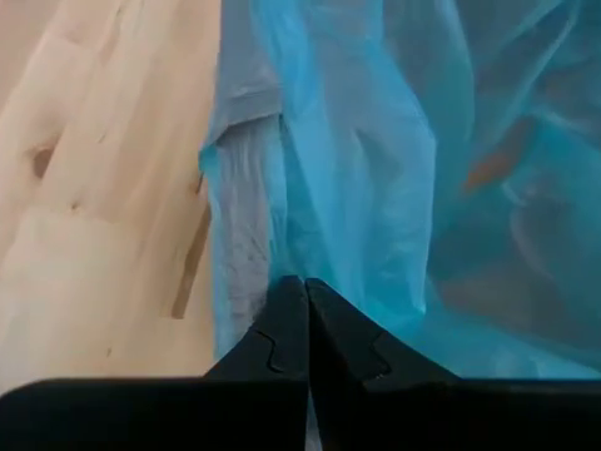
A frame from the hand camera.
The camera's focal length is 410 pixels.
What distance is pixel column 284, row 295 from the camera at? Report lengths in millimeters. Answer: 92 millimeters
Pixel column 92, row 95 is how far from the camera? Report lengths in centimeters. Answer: 32.3 centimeters
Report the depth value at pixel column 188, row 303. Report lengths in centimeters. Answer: 31.1 centimeters
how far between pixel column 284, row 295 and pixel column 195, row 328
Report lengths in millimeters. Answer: 238 millimeters
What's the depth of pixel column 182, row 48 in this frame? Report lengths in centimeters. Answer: 37.0 centimeters
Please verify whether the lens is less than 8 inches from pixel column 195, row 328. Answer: no
